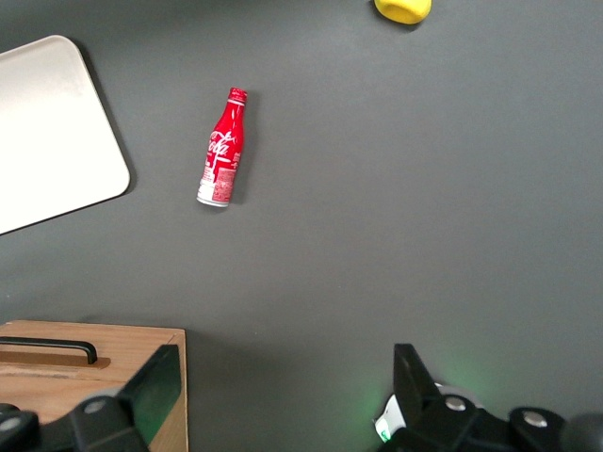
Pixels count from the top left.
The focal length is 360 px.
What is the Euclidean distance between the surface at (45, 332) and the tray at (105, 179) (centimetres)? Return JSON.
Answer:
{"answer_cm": 29.3}
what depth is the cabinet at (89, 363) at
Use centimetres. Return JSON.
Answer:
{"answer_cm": 55.2}
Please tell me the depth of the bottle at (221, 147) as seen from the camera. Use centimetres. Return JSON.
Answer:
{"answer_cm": 58.1}
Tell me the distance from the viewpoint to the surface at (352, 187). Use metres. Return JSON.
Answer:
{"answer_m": 0.633}
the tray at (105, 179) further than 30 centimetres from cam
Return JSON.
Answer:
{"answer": true}
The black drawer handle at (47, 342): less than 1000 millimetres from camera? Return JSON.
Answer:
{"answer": true}
